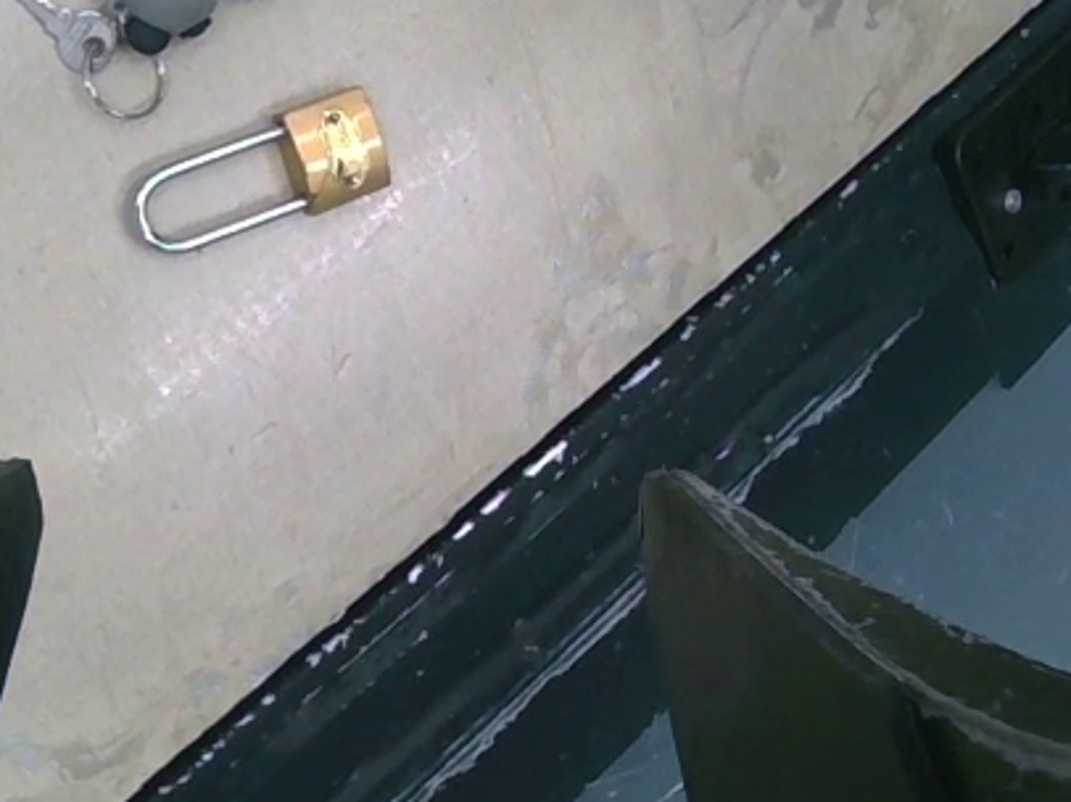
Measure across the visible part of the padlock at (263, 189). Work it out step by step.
Actual size ~ 2.4 cm
Edges: (245, 137), (274, 219)
Size in the image = sqrt((274 - 245)**2 + (219 - 137)**2) = 87 px
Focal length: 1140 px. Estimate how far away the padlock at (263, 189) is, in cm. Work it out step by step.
Distance from the camera = focal length * actual size / size in the image = 1140 * 2.4 / 87 = 31.4 cm
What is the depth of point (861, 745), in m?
0.080
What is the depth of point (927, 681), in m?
0.079
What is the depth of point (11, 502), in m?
0.138
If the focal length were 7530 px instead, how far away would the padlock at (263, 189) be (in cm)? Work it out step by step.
Distance from the camera = focal length * actual size / size in the image = 7530 * 2.4 / 87 = 207.7 cm
